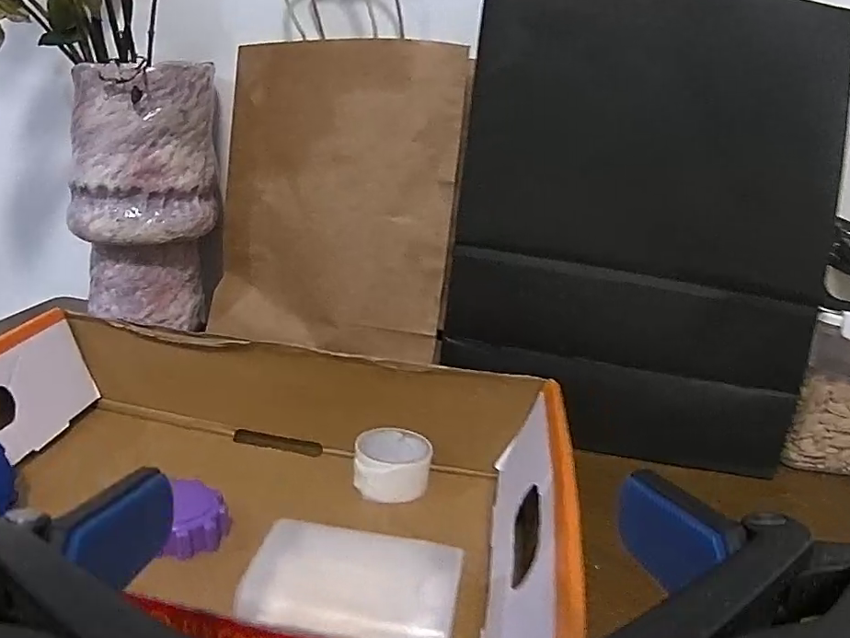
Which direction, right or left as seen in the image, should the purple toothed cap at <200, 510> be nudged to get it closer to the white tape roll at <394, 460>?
Right
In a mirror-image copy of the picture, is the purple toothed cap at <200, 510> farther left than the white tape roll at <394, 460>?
No
